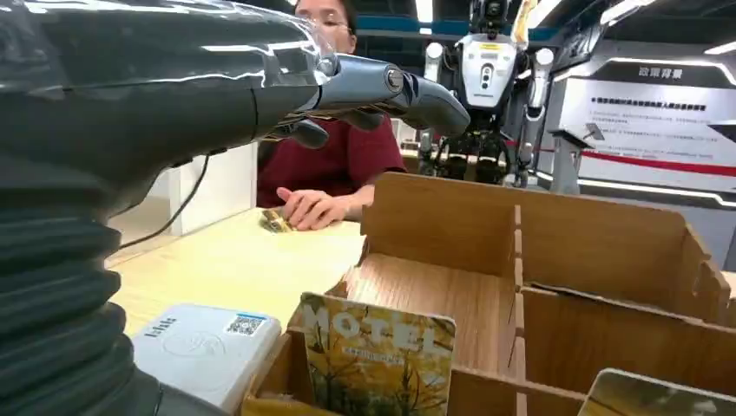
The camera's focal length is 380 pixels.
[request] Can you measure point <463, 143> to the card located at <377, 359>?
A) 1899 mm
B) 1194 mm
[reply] A)
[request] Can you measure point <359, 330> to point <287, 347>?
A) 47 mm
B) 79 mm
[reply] A)
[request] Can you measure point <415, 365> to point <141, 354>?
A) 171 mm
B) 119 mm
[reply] A)
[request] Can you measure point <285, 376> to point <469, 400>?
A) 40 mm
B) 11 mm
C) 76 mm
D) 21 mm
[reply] C)
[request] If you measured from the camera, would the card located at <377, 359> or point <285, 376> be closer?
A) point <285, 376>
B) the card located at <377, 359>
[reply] B)
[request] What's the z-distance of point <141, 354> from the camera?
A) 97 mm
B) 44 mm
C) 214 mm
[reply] C)
